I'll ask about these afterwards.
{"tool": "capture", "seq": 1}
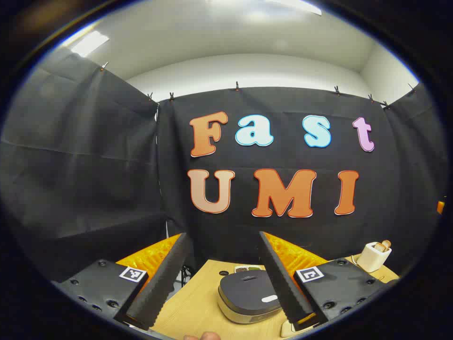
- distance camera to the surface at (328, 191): 67.6 cm.
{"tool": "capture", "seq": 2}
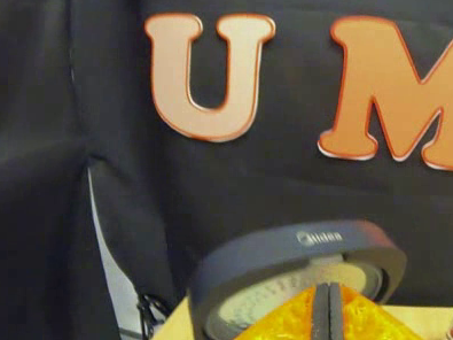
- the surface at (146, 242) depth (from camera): 99.9 cm.
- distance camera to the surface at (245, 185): 73.6 cm.
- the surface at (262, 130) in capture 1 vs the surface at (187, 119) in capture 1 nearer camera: The surface at (262, 130) in capture 1.
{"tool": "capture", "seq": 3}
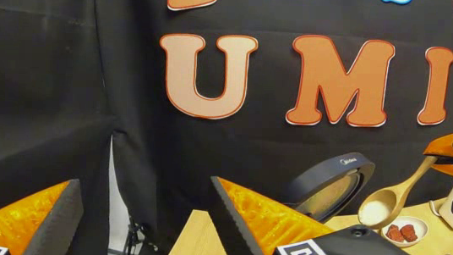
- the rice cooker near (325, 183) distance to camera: 36.4 cm.
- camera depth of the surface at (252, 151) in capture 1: 79.9 cm.
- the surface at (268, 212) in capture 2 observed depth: 73.3 cm.
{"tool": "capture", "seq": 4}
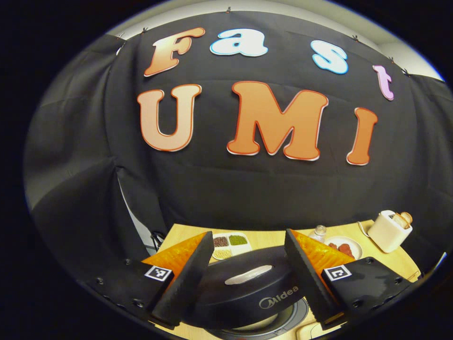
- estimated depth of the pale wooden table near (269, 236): 53.2 cm.
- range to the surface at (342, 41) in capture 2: 57.4 cm.
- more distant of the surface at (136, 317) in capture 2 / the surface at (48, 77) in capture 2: The surface at (136, 317) in capture 2.
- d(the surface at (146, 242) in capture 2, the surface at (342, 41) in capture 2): 77.0 cm.
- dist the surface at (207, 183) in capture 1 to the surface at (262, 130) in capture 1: 45.9 cm.
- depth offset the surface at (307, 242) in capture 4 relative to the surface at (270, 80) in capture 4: -28.1 cm.
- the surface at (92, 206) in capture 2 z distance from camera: 98.2 cm.
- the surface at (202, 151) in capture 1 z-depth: 86.5 cm.
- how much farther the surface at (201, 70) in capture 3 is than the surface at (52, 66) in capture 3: 21.8 cm.
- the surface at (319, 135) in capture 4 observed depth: 42.7 cm.
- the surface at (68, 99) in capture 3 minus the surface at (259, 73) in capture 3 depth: -12.4 cm.
